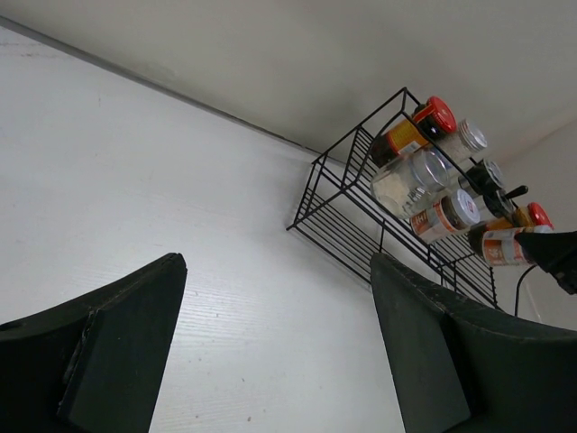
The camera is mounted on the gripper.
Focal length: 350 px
Of the two, pixel x=557, y=161 and pixel x=178, y=59, the farther is pixel x=557, y=161.
Along the camera's viewing axis, pixel x=124, y=136 is 50 centimeters out.
Seen from the camera, pixel x=345, y=350 lies at a depth of 58 centimeters.
The real-world distance between pixel x=224, y=235 and pixel x=178, y=59 is approximately 30 centimeters.
